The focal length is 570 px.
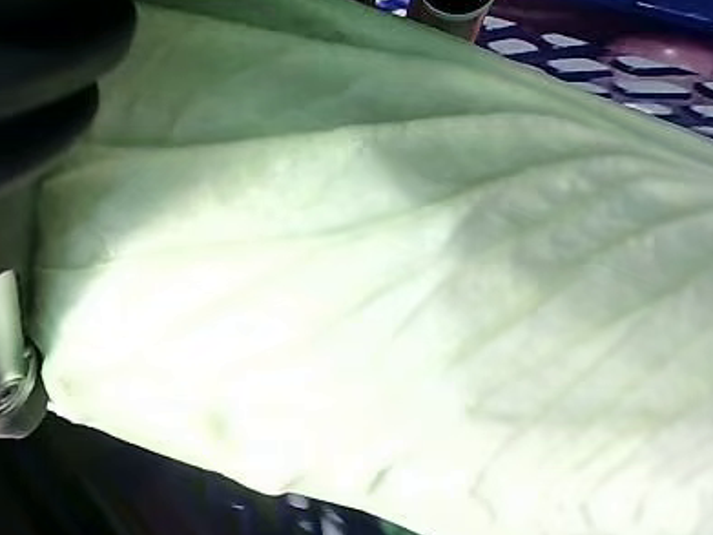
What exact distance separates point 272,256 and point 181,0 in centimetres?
4.2

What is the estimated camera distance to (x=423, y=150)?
8.5 centimetres

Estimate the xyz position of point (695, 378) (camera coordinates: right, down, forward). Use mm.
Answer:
(48, 16, 90)

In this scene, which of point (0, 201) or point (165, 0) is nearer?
point (0, 201)

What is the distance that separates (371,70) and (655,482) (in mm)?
72

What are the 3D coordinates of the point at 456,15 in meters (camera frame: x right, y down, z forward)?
(0.018, -0.047, 0.110)

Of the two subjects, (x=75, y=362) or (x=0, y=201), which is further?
(x=75, y=362)

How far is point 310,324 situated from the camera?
0.085 meters

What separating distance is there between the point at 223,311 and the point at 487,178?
0.143 feet

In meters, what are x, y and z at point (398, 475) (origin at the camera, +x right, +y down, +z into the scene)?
(0.006, 0.033, 0.093)

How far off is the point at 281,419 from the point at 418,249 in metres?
0.035

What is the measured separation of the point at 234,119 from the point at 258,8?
0.020 metres

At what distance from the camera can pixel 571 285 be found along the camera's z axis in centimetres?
8.8

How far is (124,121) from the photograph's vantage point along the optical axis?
0.267ft

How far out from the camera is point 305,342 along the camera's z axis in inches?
3.38

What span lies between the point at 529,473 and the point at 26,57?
8.4 cm

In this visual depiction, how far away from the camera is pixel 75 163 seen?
8.1 cm

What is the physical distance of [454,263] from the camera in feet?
0.275

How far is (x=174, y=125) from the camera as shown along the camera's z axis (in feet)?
0.270

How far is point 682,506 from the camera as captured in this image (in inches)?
3.56

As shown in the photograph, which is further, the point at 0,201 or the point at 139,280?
the point at 139,280
